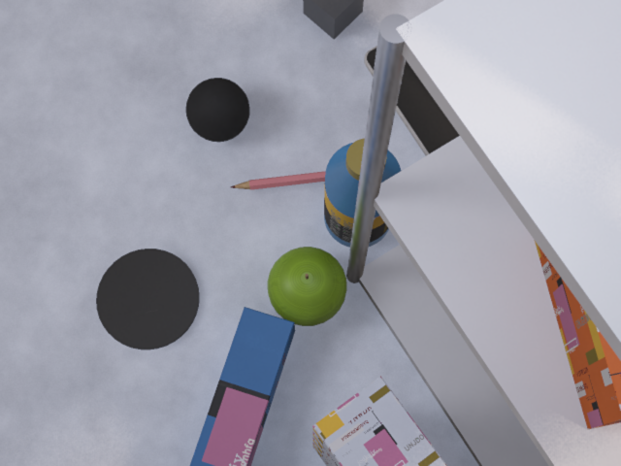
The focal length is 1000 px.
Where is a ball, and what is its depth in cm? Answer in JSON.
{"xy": [217, 110], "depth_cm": 86.3}
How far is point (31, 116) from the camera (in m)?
0.92
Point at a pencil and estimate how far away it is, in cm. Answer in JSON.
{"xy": [281, 181], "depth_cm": 89.3}
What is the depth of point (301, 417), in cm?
84.5
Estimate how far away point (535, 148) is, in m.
0.42
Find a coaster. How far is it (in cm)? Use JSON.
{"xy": [147, 299], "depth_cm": 86.9}
